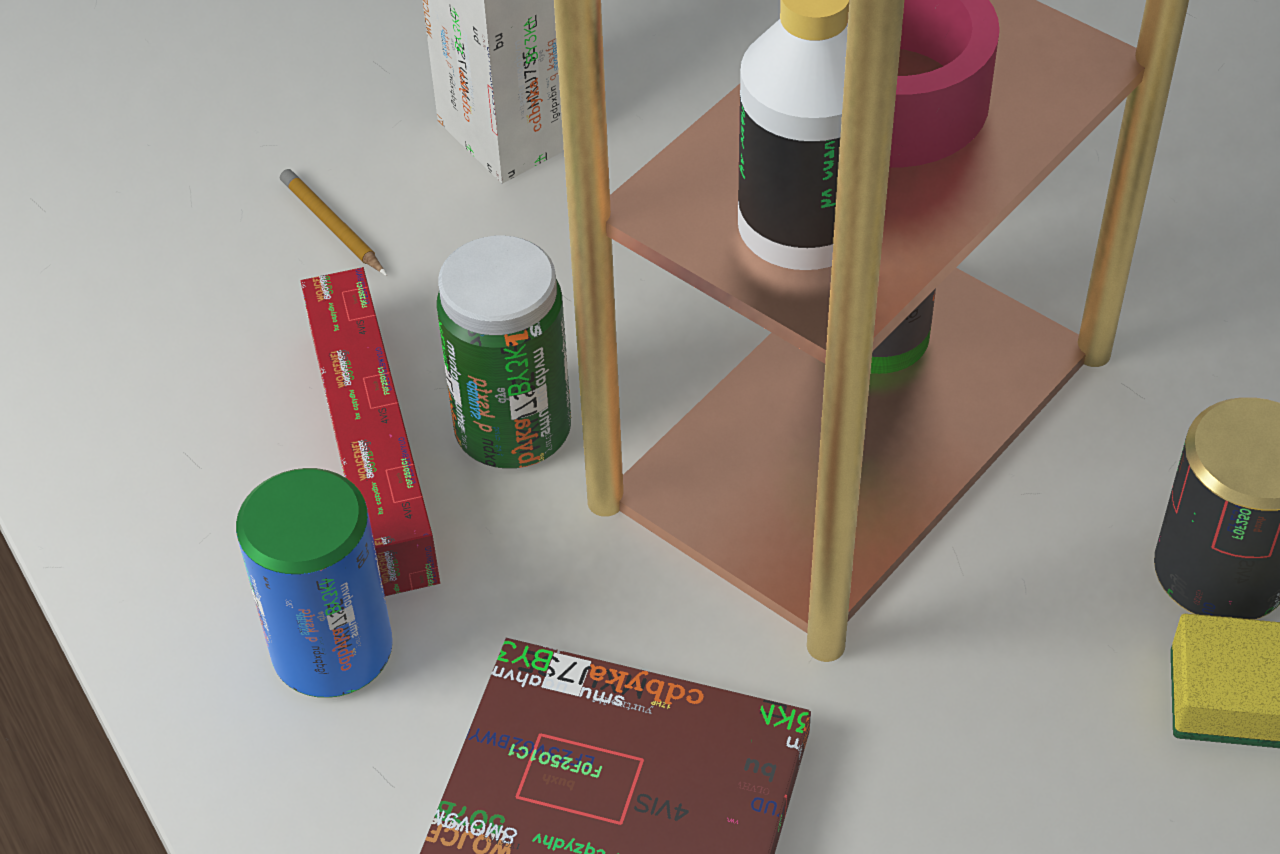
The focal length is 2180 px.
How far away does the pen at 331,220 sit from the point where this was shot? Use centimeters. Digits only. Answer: 137.9
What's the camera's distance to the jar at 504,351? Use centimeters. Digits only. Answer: 117.5
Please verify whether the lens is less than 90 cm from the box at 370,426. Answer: No.
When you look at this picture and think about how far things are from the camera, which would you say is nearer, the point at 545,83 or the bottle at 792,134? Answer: bottle at 792,134
